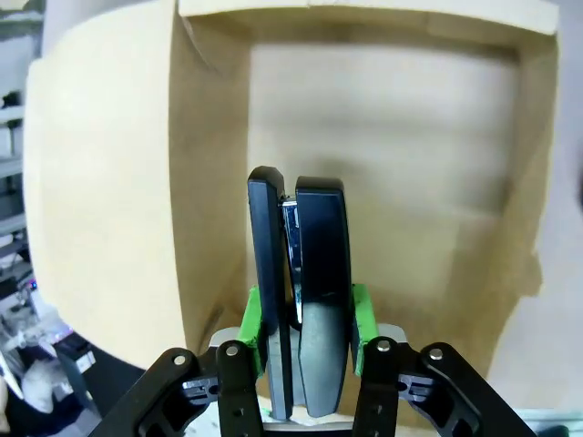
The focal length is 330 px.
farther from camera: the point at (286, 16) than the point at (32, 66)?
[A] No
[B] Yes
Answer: A
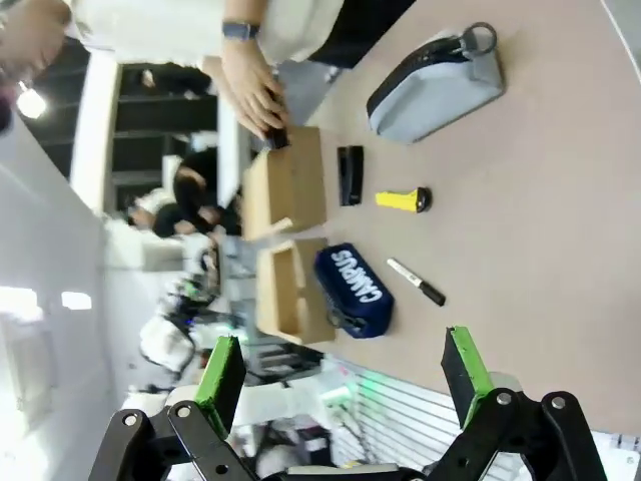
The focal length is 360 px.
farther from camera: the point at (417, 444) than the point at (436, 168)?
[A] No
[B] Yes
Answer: B
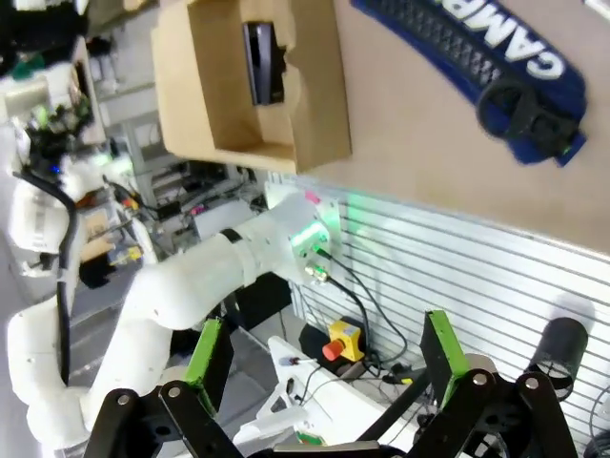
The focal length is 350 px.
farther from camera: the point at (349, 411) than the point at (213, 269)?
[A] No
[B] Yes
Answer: B
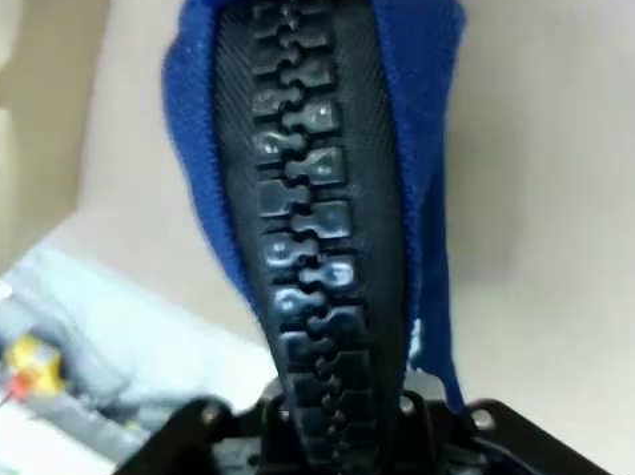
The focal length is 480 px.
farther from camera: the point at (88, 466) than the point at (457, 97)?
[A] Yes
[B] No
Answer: A
